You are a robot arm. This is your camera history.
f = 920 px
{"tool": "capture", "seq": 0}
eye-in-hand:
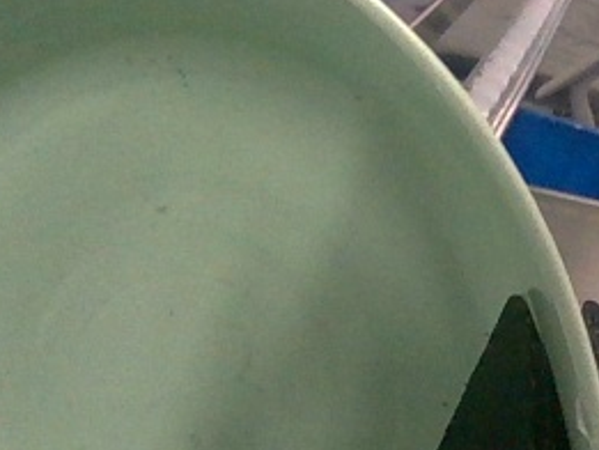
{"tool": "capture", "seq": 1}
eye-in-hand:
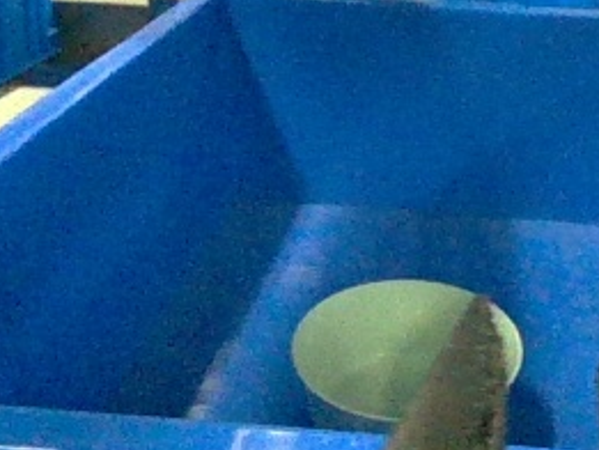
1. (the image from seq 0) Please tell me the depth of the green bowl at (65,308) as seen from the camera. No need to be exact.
14 centimeters
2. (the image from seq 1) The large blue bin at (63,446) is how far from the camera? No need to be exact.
25 centimeters
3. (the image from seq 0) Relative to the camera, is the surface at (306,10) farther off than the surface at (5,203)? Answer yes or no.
no
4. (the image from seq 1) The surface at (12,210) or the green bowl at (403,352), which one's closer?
the surface at (12,210)
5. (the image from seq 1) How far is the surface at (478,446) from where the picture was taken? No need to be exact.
8 centimeters
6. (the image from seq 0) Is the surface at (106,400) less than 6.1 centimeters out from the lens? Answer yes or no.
no
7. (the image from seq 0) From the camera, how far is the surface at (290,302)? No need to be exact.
12 centimeters
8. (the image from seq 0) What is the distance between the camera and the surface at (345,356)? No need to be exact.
11 centimeters
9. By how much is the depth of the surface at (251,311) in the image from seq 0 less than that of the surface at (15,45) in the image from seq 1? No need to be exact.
100 centimeters
